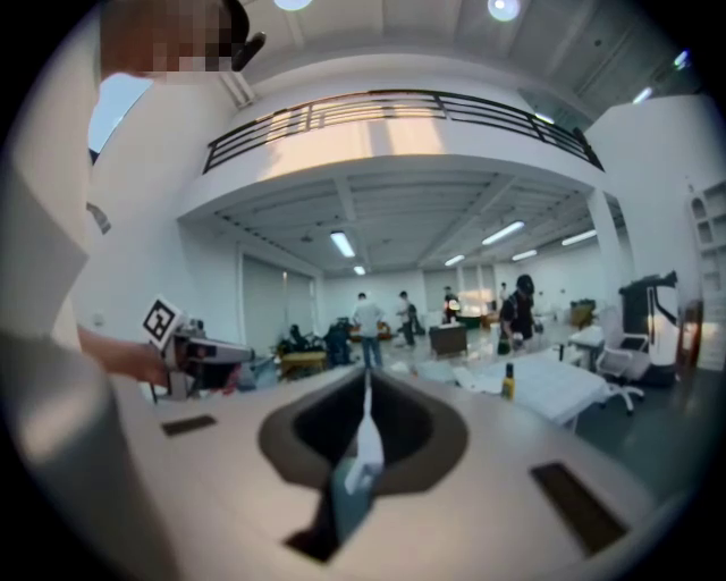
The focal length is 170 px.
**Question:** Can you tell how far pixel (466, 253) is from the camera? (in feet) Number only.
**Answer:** 15.6

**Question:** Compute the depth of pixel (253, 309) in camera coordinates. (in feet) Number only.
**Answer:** 9.7

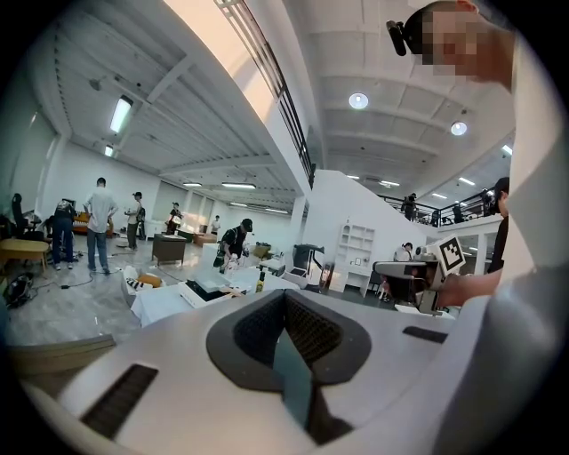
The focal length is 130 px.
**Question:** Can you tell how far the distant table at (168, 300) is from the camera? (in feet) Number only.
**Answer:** 1.8

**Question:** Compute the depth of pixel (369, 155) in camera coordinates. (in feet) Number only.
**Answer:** 19.1

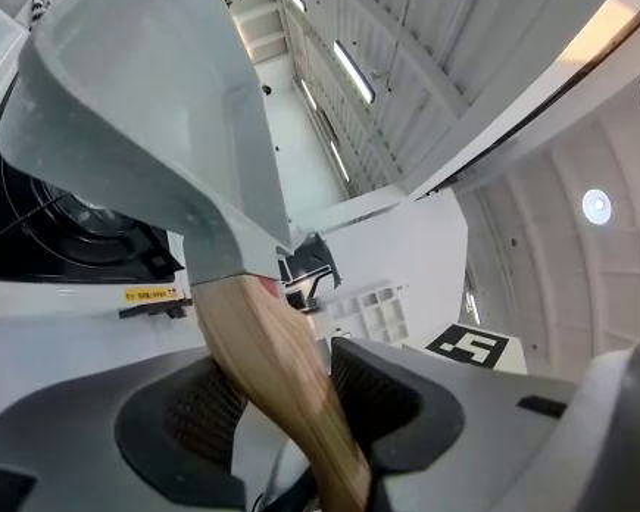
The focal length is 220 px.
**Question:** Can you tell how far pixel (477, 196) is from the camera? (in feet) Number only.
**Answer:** 19.4

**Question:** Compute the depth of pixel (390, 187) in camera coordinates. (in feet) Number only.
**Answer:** 9.8

